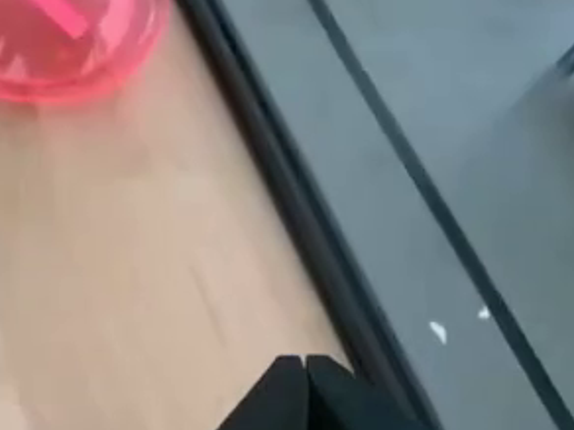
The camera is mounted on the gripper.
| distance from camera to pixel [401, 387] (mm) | 312 |
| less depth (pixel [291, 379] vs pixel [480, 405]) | pixel [291, 379] |
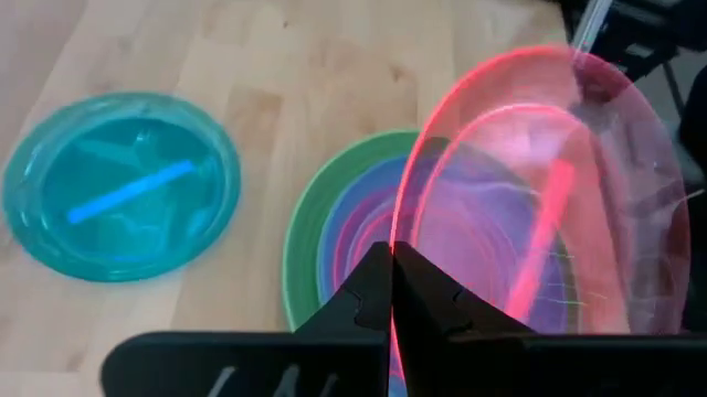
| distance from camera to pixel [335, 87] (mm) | 371 |
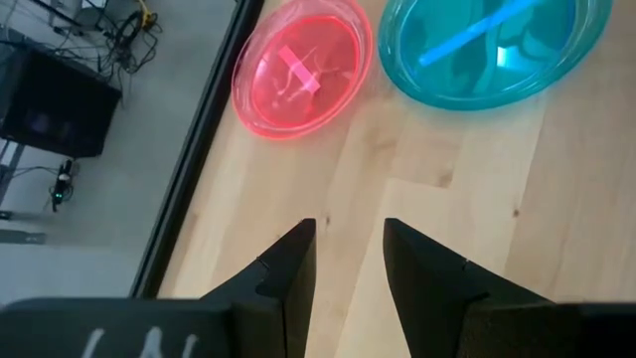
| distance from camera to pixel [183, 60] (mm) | 1979 |
